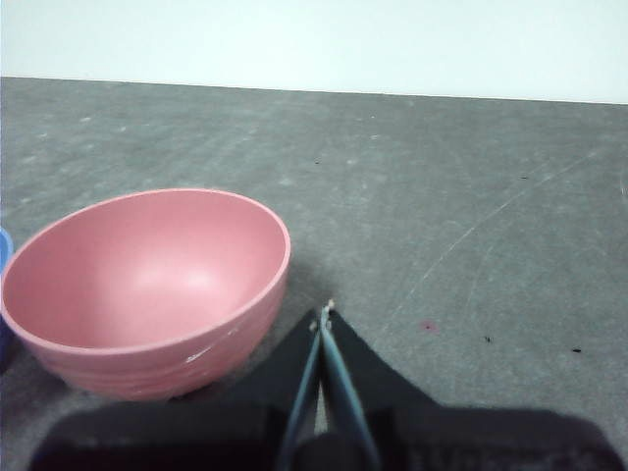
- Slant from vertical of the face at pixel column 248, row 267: 27 degrees
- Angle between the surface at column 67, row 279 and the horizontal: 70 degrees
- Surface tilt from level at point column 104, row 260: 63 degrees
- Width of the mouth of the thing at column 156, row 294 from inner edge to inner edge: 14.7cm
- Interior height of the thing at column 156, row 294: 7.6cm
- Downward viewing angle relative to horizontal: 34 degrees
